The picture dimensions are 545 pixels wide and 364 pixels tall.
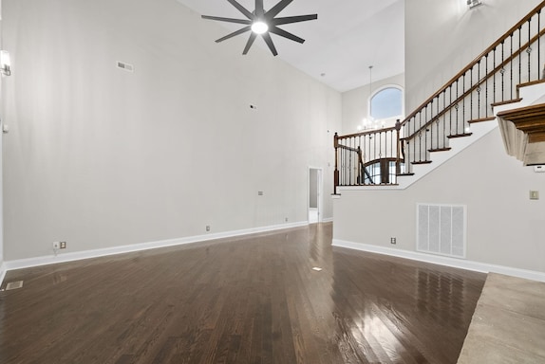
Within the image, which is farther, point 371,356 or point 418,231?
point 418,231

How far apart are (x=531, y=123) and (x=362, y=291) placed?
2760 mm

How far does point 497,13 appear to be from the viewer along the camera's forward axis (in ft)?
15.7

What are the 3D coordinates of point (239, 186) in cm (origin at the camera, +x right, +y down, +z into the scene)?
(-89, 12, 701)

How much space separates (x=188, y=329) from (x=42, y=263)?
3462 millimetres

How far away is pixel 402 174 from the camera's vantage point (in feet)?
15.5

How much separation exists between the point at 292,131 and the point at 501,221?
20.0ft

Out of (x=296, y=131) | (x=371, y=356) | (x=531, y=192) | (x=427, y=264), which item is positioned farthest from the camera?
(x=296, y=131)

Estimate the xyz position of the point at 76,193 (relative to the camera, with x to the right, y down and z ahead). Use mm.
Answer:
(-3396, 208, 4404)

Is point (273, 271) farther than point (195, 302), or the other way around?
point (273, 271)

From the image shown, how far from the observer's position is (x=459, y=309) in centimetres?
266

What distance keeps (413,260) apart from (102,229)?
5537mm

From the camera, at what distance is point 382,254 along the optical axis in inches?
191

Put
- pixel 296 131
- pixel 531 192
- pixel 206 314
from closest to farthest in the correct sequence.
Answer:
1. pixel 206 314
2. pixel 531 192
3. pixel 296 131

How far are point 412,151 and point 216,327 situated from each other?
5.27m

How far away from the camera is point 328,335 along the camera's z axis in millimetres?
2145

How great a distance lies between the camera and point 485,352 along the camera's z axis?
1096 millimetres

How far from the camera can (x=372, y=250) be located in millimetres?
5040

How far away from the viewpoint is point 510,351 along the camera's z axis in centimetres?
108

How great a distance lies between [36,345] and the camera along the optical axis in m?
1.96

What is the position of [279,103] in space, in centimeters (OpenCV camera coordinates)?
(22, -249, 836)

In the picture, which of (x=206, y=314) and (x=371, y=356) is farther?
(x=206, y=314)

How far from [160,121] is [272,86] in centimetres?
397
